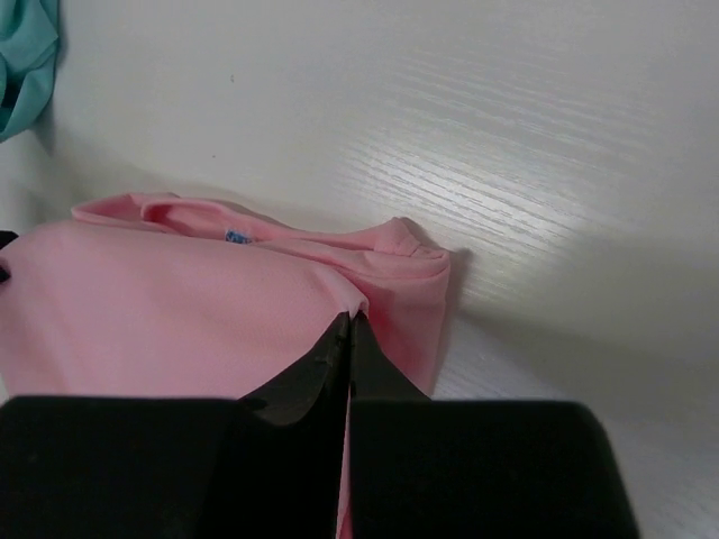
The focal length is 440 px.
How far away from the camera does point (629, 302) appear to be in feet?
0.425

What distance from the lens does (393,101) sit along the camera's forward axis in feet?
0.535

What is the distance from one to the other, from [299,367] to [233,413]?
6.3 centimetres

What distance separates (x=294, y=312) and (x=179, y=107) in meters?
0.139

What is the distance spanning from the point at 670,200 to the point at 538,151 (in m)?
0.039

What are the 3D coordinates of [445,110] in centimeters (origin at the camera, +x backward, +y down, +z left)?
(-15.3, -5.4, -2.6)

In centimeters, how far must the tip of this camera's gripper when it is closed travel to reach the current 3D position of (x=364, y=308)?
0.8

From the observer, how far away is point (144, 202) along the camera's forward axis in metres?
0.228

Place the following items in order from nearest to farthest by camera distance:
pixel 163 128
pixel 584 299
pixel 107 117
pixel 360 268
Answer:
1. pixel 584 299
2. pixel 360 268
3. pixel 163 128
4. pixel 107 117

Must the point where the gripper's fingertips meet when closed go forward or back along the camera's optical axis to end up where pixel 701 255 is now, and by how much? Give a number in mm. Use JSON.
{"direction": "back", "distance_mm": 30}

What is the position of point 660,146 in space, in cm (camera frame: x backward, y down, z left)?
(-12.1, -3.3, -8.1)

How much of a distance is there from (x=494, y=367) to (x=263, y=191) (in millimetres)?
126

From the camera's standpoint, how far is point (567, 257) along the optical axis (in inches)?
5.41

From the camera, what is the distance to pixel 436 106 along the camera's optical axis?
155mm

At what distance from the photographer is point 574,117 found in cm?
13.2

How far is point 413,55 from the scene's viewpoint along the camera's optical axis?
0.157 meters

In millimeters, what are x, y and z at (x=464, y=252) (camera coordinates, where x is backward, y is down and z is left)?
(-155, -5, -33)

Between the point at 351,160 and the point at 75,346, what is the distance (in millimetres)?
177

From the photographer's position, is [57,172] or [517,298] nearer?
[517,298]

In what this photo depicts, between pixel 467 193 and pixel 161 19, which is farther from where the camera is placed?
pixel 161 19

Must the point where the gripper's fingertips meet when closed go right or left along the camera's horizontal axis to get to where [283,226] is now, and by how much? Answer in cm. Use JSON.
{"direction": "left", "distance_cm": 3.2}

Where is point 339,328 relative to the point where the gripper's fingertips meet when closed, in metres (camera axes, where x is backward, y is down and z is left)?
(0.020, -0.001, 0.003)

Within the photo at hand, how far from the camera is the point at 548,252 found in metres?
0.140

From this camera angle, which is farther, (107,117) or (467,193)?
(107,117)

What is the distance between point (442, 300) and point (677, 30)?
0.101 metres

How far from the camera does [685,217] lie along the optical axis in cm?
12.0

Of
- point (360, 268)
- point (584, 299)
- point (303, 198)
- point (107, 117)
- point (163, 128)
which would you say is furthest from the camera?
point (107, 117)
